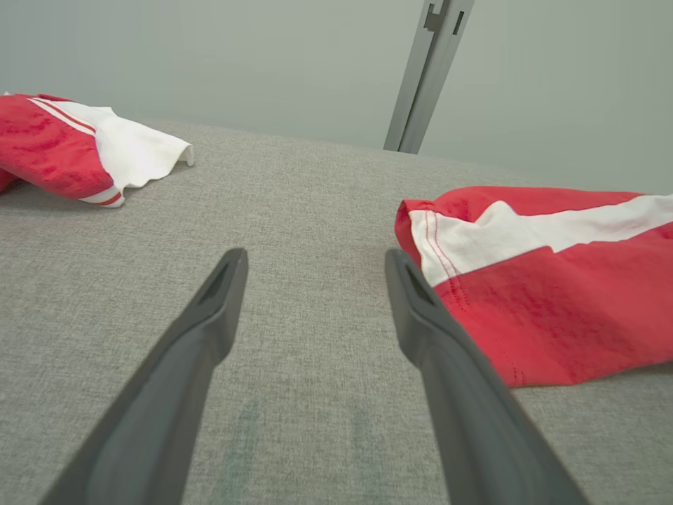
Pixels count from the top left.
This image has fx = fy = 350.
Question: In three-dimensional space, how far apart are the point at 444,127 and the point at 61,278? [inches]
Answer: Roughly 27.0 in

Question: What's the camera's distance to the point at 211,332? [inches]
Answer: Roughly 3.0 in

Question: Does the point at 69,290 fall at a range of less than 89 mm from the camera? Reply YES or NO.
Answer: NO

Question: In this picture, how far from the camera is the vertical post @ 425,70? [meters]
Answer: Roughly 0.625 m

